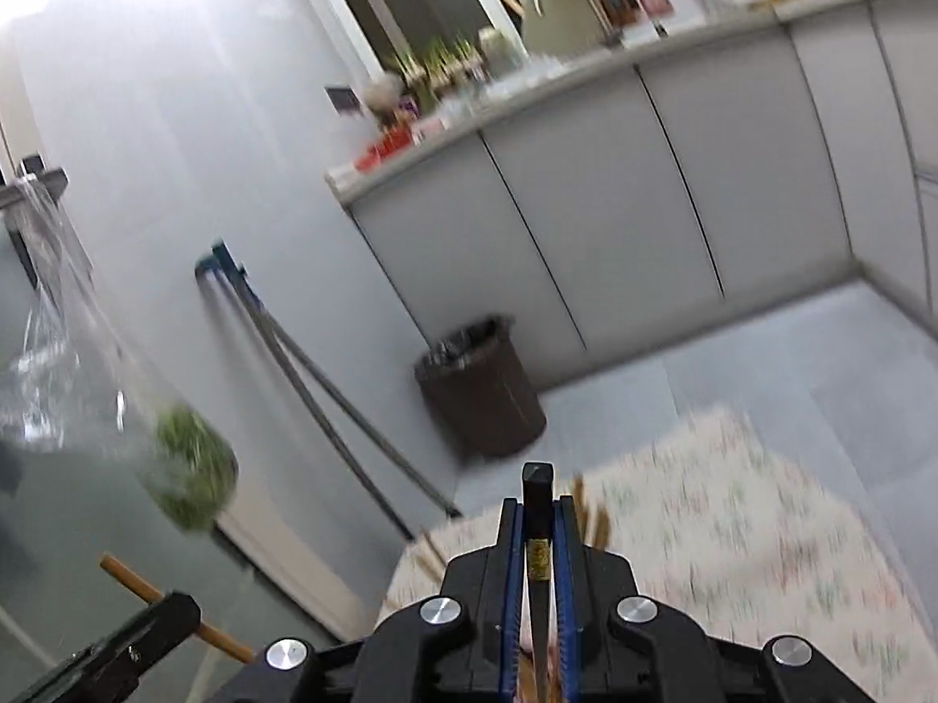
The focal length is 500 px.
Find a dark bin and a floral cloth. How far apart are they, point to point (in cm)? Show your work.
Dark bin: pixel (473, 379), depth: about 114.0 cm
Floral cloth: pixel (723, 531), depth: about 48.0 cm
Offset in the image plane: about 38.7 cm
Depth offset = 114.0 - 48.0 = 66.0 cm
Total distance = sqrt(offset in the image plane^2 + depth offset^2) = sqrt(38.7^2 + 66.0^2) = 76.5 cm
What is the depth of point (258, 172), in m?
0.865
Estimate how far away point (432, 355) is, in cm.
128.7
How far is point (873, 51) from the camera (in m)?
0.579
